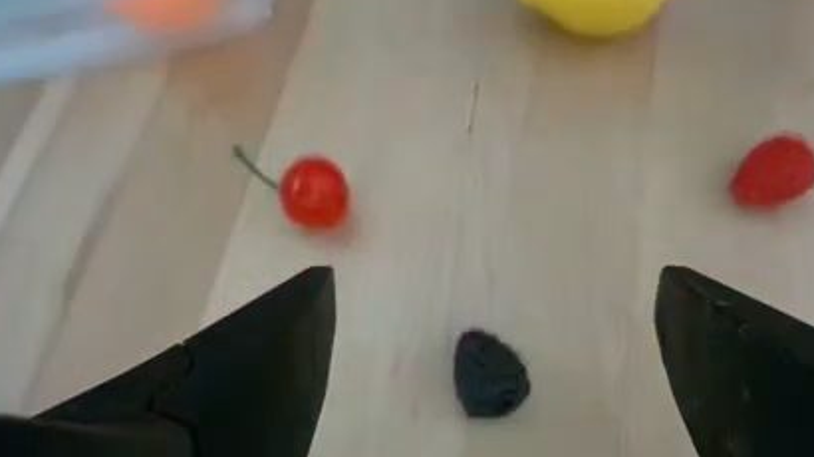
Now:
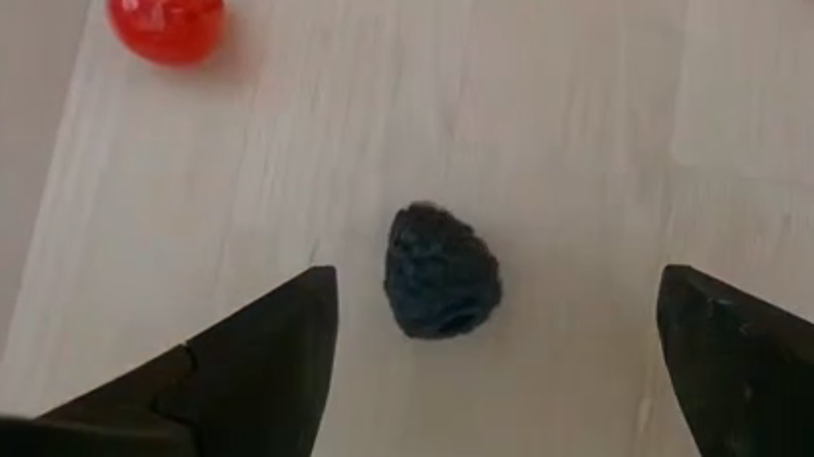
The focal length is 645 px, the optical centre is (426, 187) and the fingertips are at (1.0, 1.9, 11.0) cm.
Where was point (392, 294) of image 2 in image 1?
[458, 385]
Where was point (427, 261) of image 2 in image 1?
[482, 363]
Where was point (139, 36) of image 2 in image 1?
[299, 209]
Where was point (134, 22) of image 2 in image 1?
[297, 199]
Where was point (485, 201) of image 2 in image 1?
[515, 330]
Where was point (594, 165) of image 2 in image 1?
[584, 311]
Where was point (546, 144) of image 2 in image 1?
[555, 295]
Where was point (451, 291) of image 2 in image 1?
[500, 383]
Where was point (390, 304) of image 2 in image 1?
[456, 393]
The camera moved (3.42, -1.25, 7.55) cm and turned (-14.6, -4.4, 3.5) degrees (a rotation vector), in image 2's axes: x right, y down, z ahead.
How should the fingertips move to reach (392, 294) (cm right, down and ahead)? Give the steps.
Same point in image 1: (458, 385)
Lens distortion: small
Corrected for the turn = (458, 385) rotated by (14.6, 4.4, -3.5) degrees = (512, 212)
Disparity in x = 512 - 392 = 120 px
Pixels from centre = 512 - 426 = 86 px
Depth = (focal length * move right - pixels from centre * move ahead) / disparity = (645 * 3.42 - 86 * 7.55) / 120 = (2205.9 - 649.3) / 120 = 1556.6 / 120 = 13.0 cm
Right of the camera = (x - centre x) * depth / focal length = (392 - 426) * 13.0 / 645 = -0.7 cm
Down from the camera = (y - centre y) * depth / focal length = (294 - 187) * 13.0 / 645 = 2.2 cm
From the fingertips = (right, down, depth) - fingertips = (-0.7, 2.2, 13.0) - (1.0, 1.9, 11.0) = (-1.7, 0.3, 2.0) cm
Is that point where the fingertips would close? no
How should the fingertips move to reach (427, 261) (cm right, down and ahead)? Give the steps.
Same point in image 1: (482, 363)
Lens distortion: small
Corrected for the turn = (482, 363) rotated by (14.6, 4.4, -3.5) degrees = (535, 190)
Disparity in x = 535 - 427 = 108 px
Pixels from centre = 535 - 426 = 109 px
Depth = (focal length * move right - pixels from centre * move ahead) / disparity = (645 * 3.42 - 109 * 7.55) / 108 = (2205.9 - 822.95) / 108 = 1382.95 / 108 = 12.8 cm
Right of the camera = (x - centre x) * depth / focal length = (427 - 426) * 12.8 / 645 = 0.0 cm
Down from the camera = (y - centre y) * depth / focal length = (261 - 187) * 12.8 / 645 = 1.5 cm
From the fingertips = (right, down, depth) - fingertips = (0.0, 1.5, 12.8) - (1.0, 1.9, 11.0) = (-1.0, -0.4, 1.8) cm
Is that point where the fingertips would close? no
